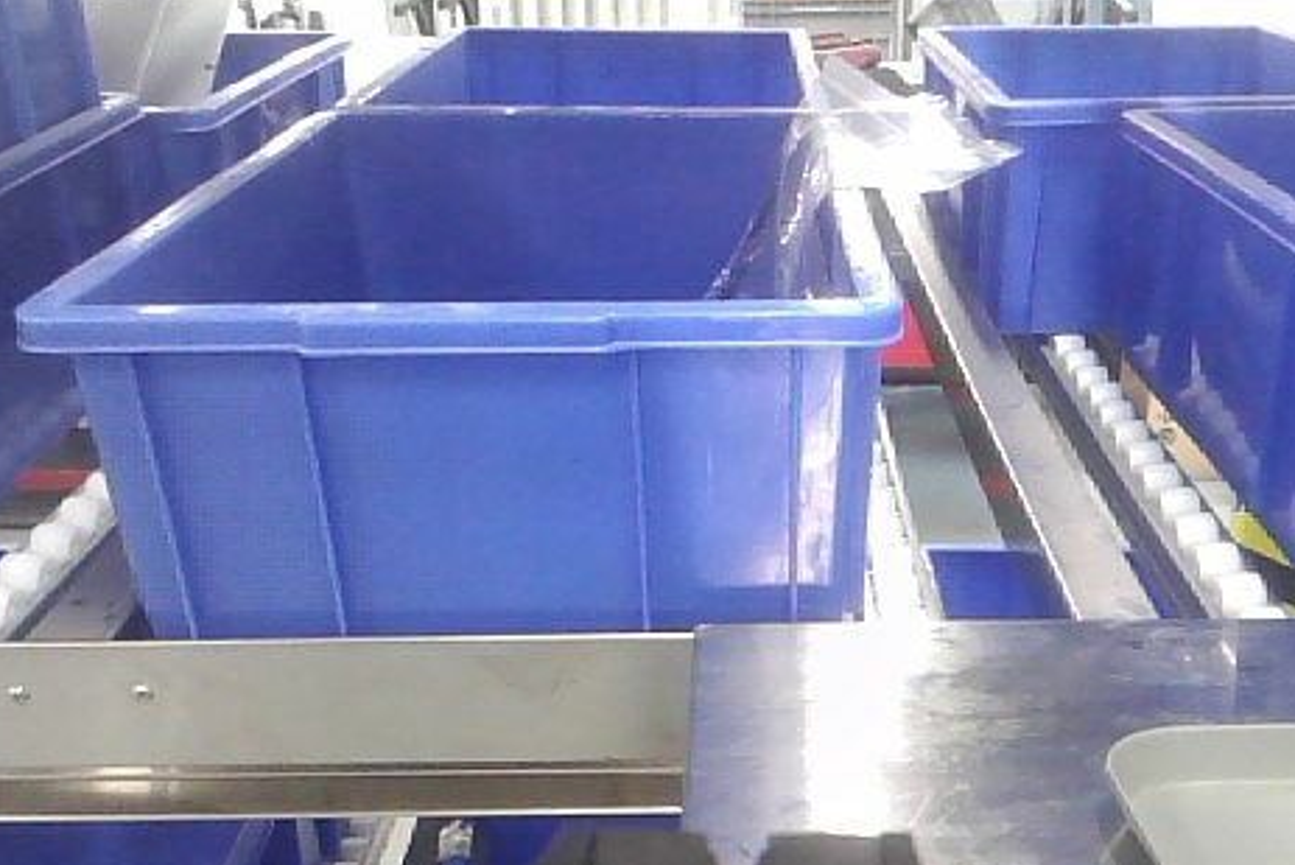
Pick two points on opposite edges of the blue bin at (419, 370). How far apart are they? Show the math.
True span ≈ 32.0 cm
Endpoints: (83, 376), (877, 364)
Apparent span = √((877 - 83)² + (376 - 364)²) = 794 px
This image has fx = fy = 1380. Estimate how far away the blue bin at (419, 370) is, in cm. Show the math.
Distance = focal length · true span / apparent span = 1380 · 32.0 / 794 = 55.6 cm
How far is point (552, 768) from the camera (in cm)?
61.7
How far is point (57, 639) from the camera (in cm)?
65.0
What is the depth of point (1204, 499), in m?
0.758
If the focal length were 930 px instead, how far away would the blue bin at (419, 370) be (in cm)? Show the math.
Distance = focal length · true span / apparent span = 930 · 32.0 / 794 = 37.5 cm
